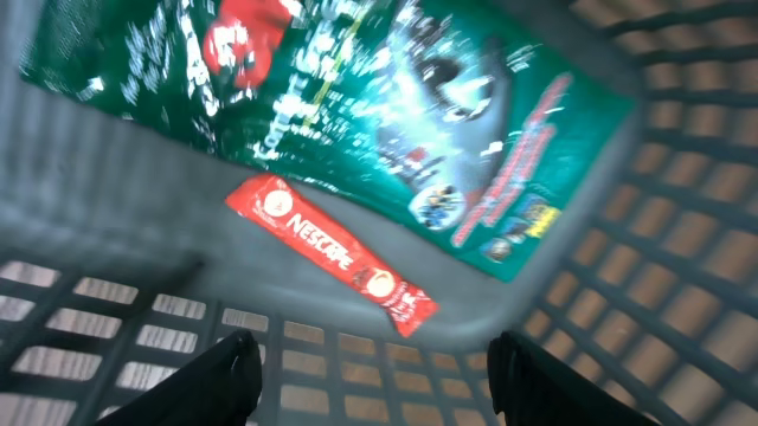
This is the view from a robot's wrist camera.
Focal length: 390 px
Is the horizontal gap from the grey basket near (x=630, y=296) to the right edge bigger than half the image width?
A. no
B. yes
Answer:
A. no
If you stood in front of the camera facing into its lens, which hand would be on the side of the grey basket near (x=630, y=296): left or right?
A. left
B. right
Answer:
A. left
